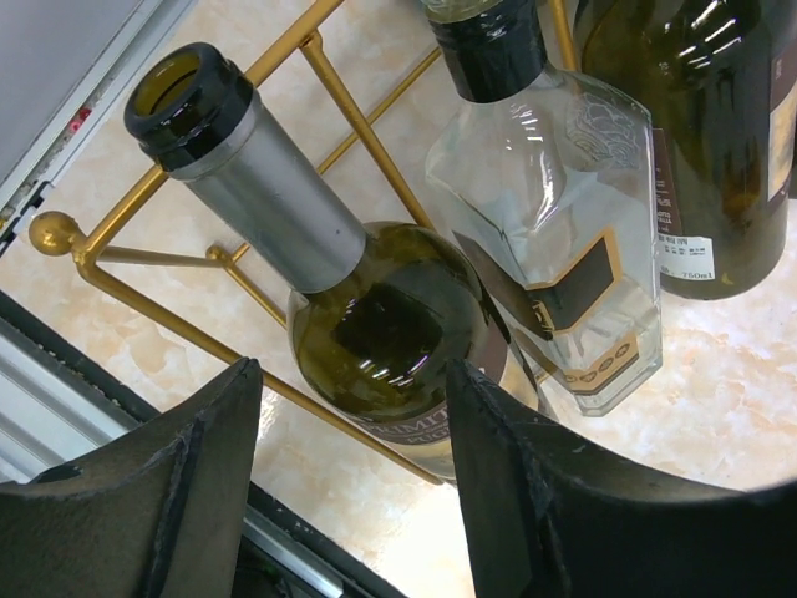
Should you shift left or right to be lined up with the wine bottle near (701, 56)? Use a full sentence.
With the gripper as reference, the wine bottle near (701, 56) sits to the right.
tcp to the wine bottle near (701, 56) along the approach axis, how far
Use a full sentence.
Counting only the direction the gripper points, the wine bottle near (701, 56) is ahead of the jaw tips by 10.2 centimeters.
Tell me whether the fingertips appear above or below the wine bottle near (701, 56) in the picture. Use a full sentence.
In the picture, the fingertips are below the wine bottle near (701, 56).
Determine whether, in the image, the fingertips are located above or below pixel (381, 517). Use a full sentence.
In the image, the fingertips are above pixel (381, 517).
